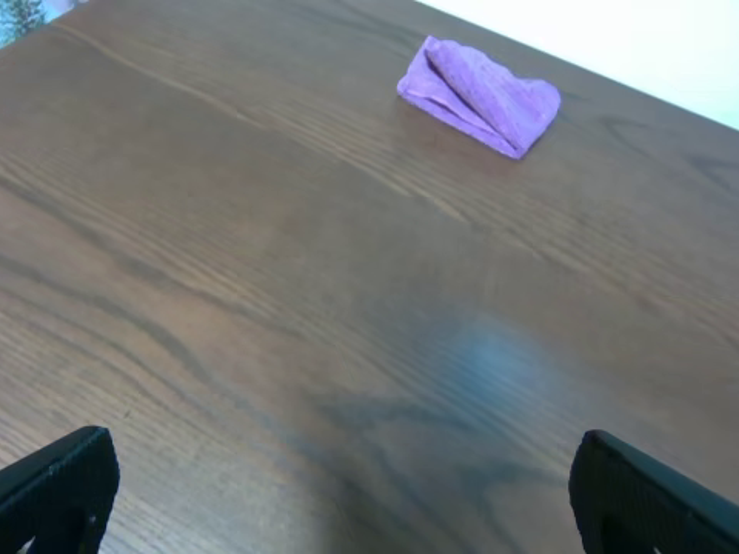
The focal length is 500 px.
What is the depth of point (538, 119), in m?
0.530
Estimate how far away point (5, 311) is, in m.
0.364
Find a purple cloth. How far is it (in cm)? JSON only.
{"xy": [498, 106], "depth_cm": 51.7}
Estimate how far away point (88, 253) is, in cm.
40.0
